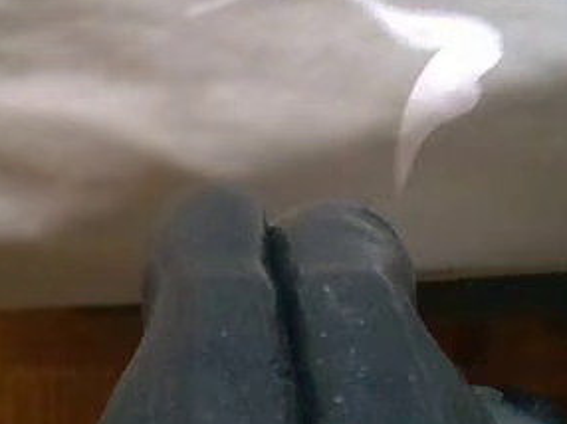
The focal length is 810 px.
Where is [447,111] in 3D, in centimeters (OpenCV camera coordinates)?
(4.6, -2.9, 23.6)

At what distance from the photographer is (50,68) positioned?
23.6 centimetres

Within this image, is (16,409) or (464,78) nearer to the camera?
(464,78)

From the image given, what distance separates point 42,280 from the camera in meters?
0.271

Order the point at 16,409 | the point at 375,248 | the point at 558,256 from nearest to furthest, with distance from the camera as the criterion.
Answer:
the point at 375,248
the point at 558,256
the point at 16,409

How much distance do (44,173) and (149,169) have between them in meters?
0.034

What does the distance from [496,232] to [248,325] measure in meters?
0.210

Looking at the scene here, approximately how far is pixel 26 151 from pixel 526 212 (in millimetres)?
158

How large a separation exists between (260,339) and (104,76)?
18.4cm

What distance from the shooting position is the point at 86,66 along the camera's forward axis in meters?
0.236

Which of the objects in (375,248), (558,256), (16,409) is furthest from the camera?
(16,409)

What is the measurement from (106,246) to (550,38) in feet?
0.486

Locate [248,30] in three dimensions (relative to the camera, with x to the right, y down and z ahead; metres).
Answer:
(-0.011, -0.054, 0.234)

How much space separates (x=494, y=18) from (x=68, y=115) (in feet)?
0.421

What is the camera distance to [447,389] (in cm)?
6.5

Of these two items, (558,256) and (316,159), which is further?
(558,256)

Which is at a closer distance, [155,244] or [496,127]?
[155,244]

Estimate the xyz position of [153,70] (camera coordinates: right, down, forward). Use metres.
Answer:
(-0.040, -0.043, 0.235)

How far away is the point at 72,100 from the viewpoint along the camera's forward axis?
0.777 feet

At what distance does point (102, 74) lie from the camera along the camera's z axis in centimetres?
23.6

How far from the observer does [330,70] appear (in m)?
0.235

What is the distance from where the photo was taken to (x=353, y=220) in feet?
0.287

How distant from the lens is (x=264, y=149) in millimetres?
238
